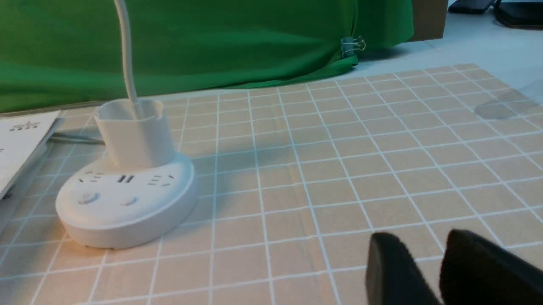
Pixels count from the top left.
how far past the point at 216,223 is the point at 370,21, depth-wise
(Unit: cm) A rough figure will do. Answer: 26
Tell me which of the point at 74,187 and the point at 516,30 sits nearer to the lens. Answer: point at 74,187
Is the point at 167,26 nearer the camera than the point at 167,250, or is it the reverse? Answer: point at 167,250
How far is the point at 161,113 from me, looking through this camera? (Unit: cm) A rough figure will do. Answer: 38
